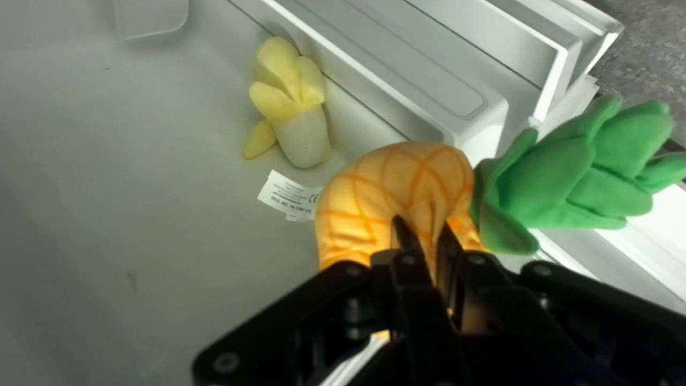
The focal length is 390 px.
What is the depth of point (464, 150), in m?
0.254
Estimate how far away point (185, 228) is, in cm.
33.3
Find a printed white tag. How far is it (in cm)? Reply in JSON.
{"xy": [286, 196], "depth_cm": 38.3}
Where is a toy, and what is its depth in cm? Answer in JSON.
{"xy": [577, 180], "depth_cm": 16.6}
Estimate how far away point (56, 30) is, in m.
0.405
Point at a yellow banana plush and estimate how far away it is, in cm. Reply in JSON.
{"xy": [286, 87], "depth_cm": 37.0}
